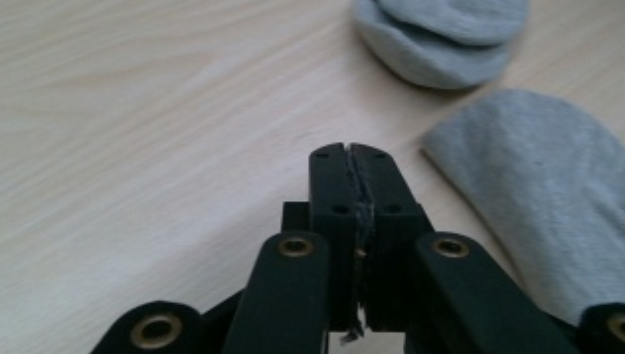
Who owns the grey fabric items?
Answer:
The photo can't tell me that.
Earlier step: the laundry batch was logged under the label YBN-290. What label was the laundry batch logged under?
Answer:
YBN-290
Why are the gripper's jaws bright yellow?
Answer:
They aren't yellow; they're black.
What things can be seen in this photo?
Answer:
A black gripper and two grey fabric items that look like socks, on a pale wood-grain surface.
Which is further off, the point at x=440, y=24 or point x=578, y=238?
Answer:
point at x=440, y=24
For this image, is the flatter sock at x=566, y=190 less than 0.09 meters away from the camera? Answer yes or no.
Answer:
no
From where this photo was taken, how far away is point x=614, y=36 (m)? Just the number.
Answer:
0.215
